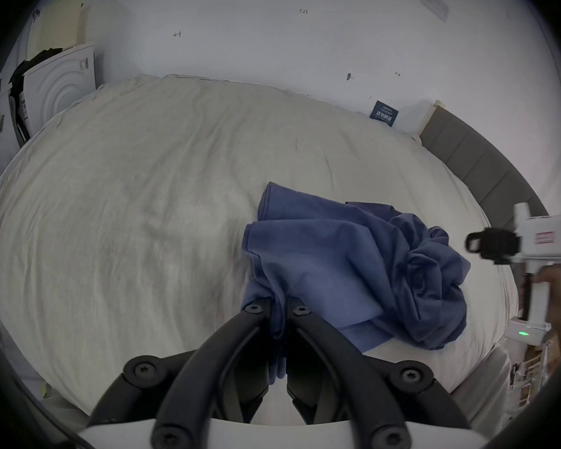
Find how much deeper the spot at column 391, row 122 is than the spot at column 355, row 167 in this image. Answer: Approx. 54.9 cm.
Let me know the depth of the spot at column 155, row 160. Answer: Approx. 24.1 cm.
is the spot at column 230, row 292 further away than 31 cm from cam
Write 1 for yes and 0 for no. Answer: 0
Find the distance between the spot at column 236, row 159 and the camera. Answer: Approx. 28.3 cm.
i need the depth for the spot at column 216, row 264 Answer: Approx. 18.1 cm.
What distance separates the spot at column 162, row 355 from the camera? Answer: Approx. 11.2 cm.
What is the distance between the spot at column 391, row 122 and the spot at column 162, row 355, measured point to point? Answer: Approx. 137.8 cm.
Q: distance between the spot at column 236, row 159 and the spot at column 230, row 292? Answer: Approx. 20.9 cm.
